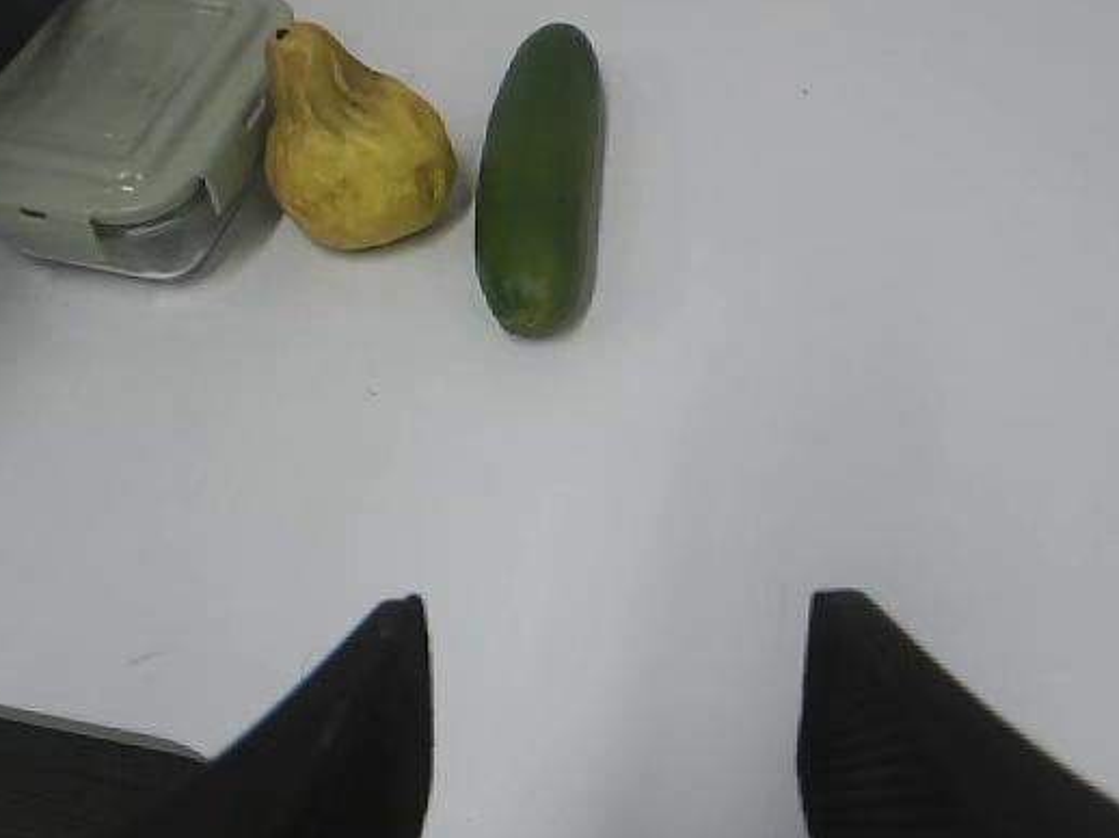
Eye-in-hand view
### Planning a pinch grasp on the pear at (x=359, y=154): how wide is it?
About 6.8 cm

